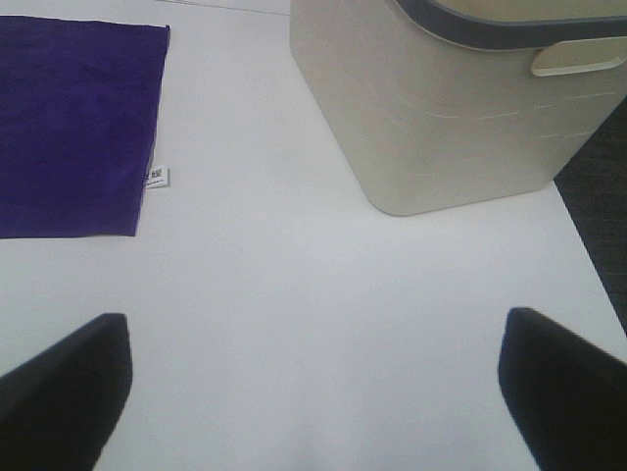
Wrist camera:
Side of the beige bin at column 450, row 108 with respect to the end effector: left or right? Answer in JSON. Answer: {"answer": "right"}
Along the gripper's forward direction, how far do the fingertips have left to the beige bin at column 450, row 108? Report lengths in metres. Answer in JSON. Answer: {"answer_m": 0.247}
